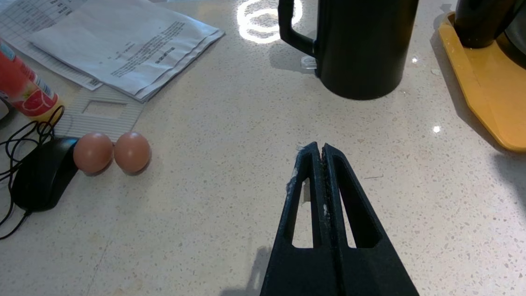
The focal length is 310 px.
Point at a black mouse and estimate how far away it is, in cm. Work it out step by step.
Pixel: (47, 170)
Edges: (22, 208), (66, 137)
Span in pixels = √((66 - 22)² + (208 - 137)²) = 84 px
Actual span ≈ 10.5 cm
Depth = focal length × actual span / span in pixels = 310 × 10.5 / 84 = 38.8 cm
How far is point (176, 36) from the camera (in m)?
0.56
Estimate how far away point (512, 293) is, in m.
0.31
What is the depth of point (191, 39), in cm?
54.9
